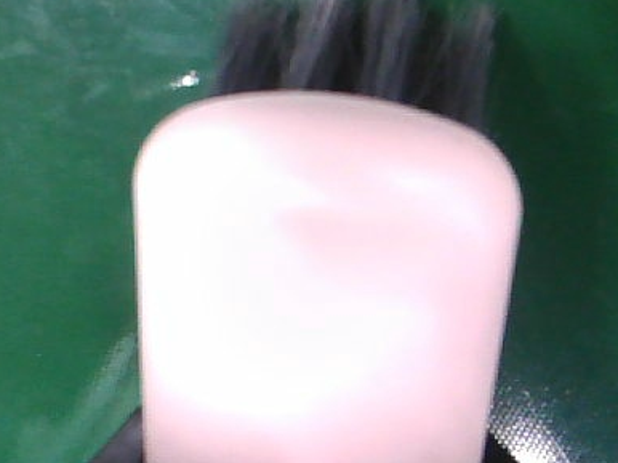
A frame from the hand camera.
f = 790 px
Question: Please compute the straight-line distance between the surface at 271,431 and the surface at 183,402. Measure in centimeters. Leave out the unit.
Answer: 1.1

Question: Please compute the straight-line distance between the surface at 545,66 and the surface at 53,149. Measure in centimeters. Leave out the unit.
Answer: 8.0

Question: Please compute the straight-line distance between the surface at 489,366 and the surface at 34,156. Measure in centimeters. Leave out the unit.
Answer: 8.4

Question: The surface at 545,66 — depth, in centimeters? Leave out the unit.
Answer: 12.0

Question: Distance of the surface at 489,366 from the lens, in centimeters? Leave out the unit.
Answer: 9.5

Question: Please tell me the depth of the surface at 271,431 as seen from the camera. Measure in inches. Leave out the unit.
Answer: 3.5

